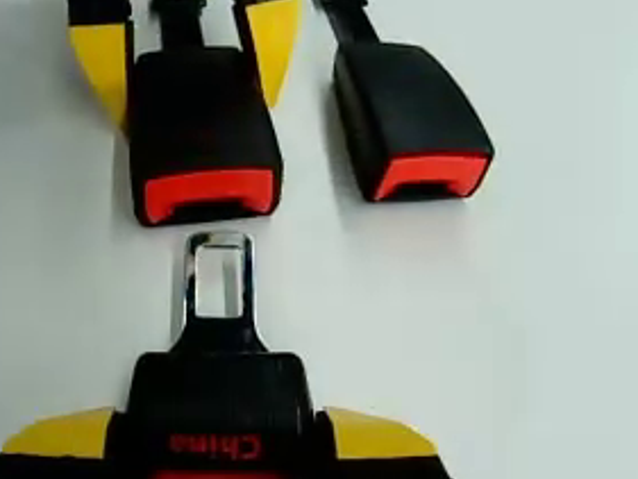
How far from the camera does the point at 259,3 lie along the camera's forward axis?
0.533ft

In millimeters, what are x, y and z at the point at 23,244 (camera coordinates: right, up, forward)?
(-104, -3, 148)

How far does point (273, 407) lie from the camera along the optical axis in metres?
0.12

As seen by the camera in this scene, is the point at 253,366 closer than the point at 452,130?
Yes

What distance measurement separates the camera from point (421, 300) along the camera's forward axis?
172mm

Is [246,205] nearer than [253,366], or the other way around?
[253,366]

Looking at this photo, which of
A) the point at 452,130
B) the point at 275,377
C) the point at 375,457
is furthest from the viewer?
the point at 452,130

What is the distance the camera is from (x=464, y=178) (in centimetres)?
18.2

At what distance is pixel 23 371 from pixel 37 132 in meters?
0.10

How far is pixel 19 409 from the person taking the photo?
4.74 inches

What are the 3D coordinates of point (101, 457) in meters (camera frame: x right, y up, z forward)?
(-0.040, -0.044, 0.081)

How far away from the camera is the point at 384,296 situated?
170 millimetres

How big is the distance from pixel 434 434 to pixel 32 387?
130mm

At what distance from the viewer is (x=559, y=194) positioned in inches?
8.60

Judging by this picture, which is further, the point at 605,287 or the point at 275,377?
the point at 605,287

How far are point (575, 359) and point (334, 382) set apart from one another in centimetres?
10.4

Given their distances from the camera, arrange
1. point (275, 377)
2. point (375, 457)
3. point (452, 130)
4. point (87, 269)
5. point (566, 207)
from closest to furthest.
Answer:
point (375, 457), point (275, 377), point (87, 269), point (452, 130), point (566, 207)

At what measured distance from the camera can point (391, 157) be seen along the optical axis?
0.17 meters

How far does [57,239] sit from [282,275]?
0.266ft

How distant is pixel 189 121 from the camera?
15.5 cm

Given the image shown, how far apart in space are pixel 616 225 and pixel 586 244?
3.2 centimetres

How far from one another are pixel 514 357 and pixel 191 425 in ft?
0.39

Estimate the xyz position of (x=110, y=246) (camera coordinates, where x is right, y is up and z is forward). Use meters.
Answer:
(-0.072, -0.003, 0.156)
